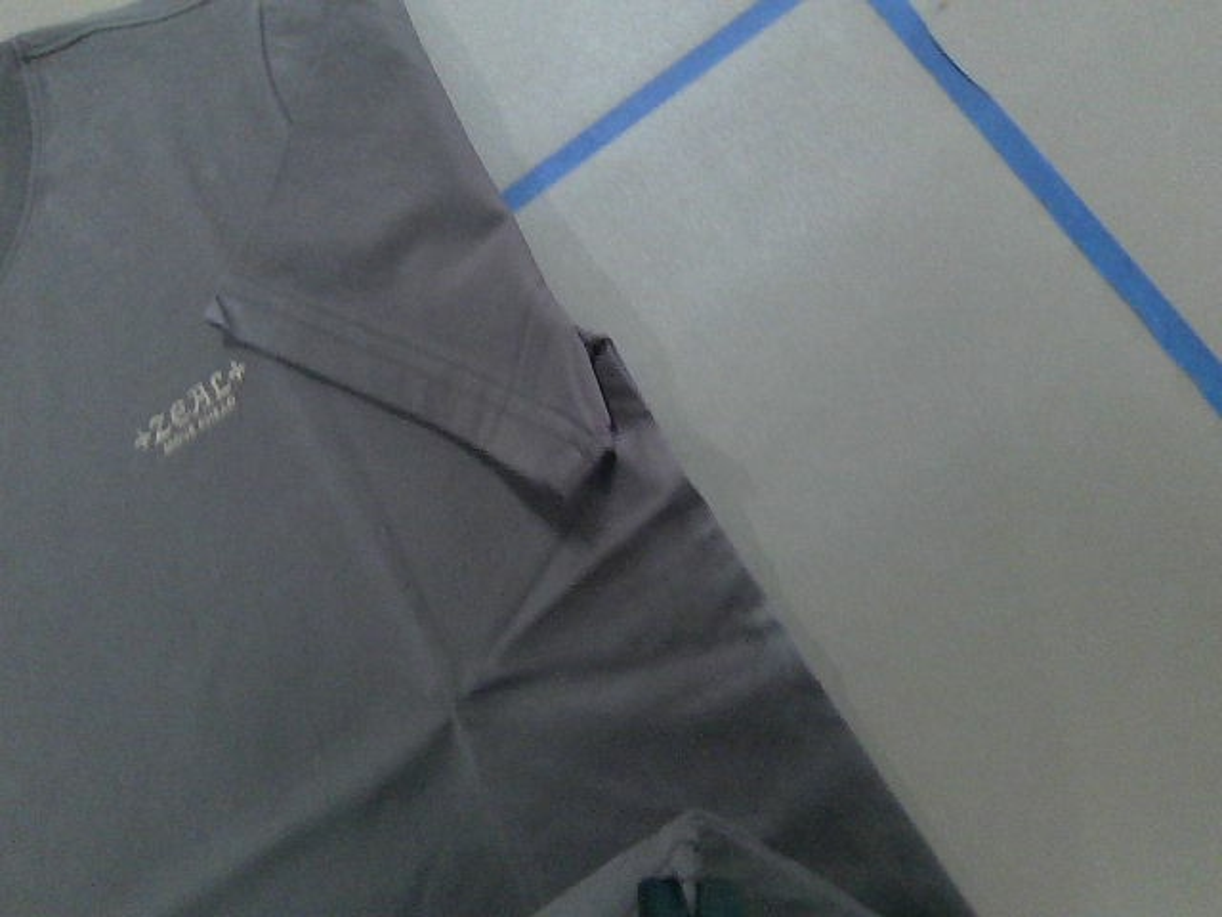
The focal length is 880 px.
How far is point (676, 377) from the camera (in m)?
0.296
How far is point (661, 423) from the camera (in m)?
0.294
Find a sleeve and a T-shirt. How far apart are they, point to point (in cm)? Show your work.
Sleeve: pixel (384, 276), depth ≈ 32.0 cm
T-shirt: pixel (384, 625), depth ≈ 29.5 cm
Offset across the image ≈ 12.2 cm
Depth offset = 32.0 - 29.5 = 2.5 cm
Total distance = √(offset across the image² + depth offset²) = √(12.2² + 2.5²) = 12.5 cm
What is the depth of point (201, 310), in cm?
34.1
